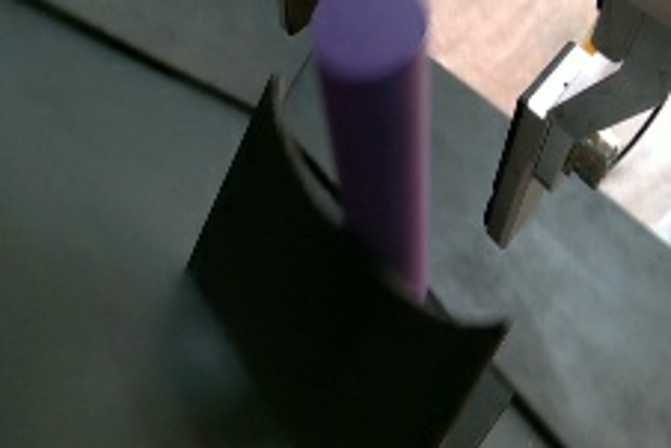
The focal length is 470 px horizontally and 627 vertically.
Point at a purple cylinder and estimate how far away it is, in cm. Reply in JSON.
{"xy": [369, 37], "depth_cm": 12.1}
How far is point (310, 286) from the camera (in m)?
0.17
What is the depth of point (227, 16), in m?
0.45
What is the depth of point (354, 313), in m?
0.16
